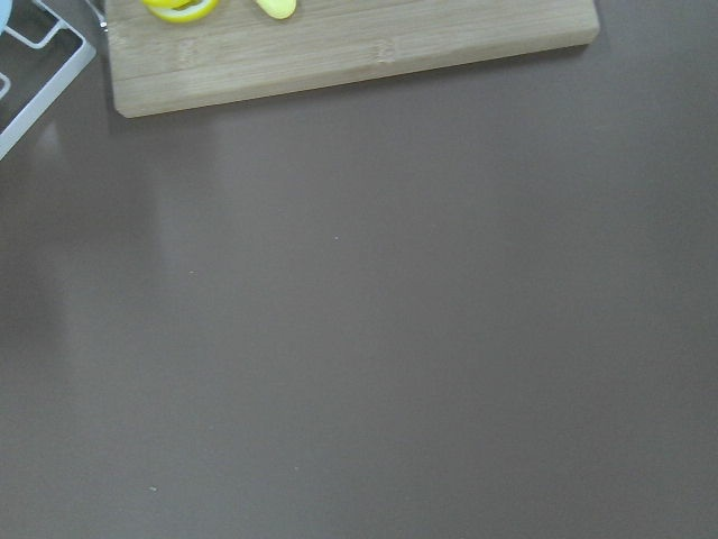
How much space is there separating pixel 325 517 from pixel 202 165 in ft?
0.803

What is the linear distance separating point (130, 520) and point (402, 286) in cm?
22.9

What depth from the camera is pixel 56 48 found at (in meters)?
0.370

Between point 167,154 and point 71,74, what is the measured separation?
9.3 cm

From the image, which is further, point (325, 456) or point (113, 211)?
point (113, 211)

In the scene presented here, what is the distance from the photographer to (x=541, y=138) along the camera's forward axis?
35.1 centimetres

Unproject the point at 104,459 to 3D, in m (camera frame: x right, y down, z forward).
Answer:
(-0.165, 0.121, 0.337)

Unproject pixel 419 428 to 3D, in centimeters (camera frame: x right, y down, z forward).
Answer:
(3.8, 9.9, 33.1)

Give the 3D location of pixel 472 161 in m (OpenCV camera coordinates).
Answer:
(0.076, -0.075, 0.351)

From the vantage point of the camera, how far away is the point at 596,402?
0.329 meters

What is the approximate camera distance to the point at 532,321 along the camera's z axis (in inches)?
13.25

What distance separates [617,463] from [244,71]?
0.349 metres

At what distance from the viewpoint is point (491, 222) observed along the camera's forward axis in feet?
1.134

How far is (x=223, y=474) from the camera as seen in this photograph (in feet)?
1.092

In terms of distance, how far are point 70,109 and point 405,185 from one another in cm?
24.3

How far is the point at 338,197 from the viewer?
352 millimetres

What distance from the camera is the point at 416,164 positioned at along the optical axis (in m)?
0.352

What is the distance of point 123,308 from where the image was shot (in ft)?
1.145

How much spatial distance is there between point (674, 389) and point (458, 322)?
141 millimetres

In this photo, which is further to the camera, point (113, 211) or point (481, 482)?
point (113, 211)

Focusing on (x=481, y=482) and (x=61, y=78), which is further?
(x=61, y=78)
